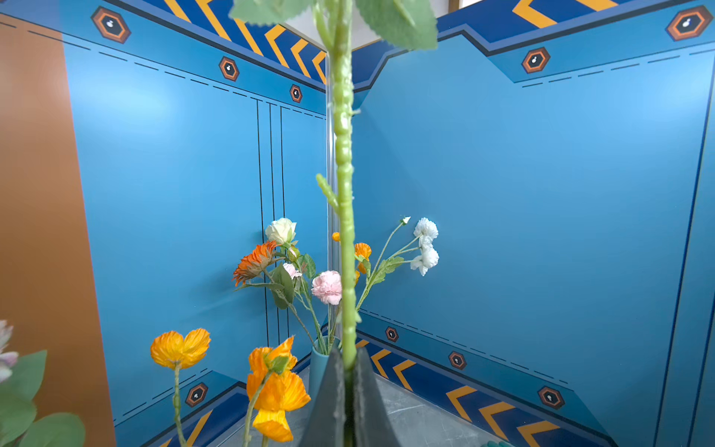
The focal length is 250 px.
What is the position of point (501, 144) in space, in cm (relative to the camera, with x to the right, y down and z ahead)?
(34.6, -15.8, 56.5)

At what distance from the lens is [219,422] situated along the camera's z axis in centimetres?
60.5

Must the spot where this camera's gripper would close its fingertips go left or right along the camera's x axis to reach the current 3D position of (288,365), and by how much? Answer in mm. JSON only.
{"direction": "left", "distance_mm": 53}

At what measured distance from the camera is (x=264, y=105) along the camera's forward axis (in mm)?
641

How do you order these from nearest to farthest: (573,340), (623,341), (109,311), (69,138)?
(69,138), (109,311), (623,341), (573,340)

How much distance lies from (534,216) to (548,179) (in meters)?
0.076

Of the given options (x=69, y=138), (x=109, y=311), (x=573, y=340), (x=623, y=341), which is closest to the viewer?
(x=69, y=138)

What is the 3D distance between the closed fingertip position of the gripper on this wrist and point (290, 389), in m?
0.177

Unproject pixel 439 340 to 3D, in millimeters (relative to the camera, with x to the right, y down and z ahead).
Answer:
(256, 319, 701)

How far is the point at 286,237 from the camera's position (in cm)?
60.2

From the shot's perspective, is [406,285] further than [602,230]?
Yes

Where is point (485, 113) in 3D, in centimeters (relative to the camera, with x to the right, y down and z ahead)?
(31.8, -22.8, 57.7)

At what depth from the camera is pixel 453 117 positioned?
24.39 inches

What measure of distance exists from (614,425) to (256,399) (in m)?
0.713

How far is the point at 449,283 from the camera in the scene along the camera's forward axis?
2.190 feet

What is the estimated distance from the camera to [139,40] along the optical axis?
0.433 metres

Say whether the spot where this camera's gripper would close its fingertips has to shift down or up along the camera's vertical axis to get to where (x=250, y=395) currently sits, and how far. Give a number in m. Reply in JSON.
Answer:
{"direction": "down", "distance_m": 0.099}

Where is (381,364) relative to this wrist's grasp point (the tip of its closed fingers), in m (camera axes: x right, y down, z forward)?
(0.110, 0.403, 0.738)

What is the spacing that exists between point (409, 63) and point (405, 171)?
10.59 inches

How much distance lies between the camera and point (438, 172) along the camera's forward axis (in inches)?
25.86

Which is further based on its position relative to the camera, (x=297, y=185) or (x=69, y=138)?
(x=297, y=185)

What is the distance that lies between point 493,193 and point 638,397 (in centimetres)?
43.9

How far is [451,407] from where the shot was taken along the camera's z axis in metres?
0.697

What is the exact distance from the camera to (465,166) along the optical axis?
2.017 ft

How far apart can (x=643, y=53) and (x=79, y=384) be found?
1.080 meters

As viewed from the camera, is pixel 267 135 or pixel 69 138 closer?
pixel 69 138

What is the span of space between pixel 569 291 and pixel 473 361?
0.280 meters
